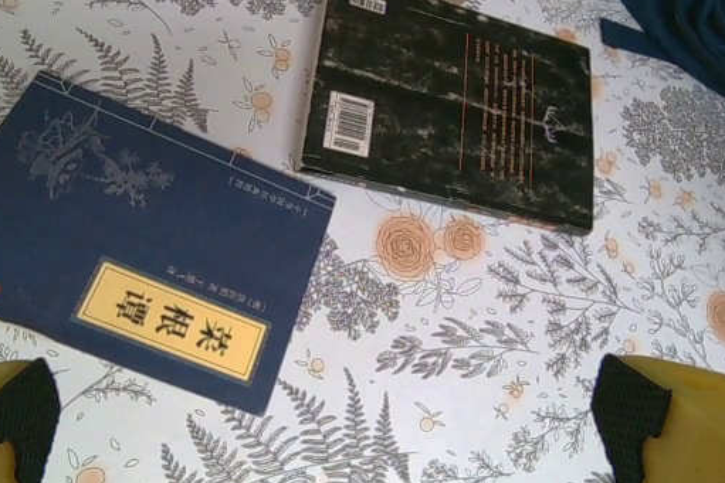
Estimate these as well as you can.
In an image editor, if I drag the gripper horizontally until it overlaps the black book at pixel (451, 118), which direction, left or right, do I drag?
Right
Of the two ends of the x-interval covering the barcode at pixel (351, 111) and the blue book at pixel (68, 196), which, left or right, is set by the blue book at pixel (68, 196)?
Left
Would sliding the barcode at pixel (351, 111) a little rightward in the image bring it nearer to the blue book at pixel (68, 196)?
No
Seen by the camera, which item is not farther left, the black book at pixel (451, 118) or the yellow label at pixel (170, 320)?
The black book
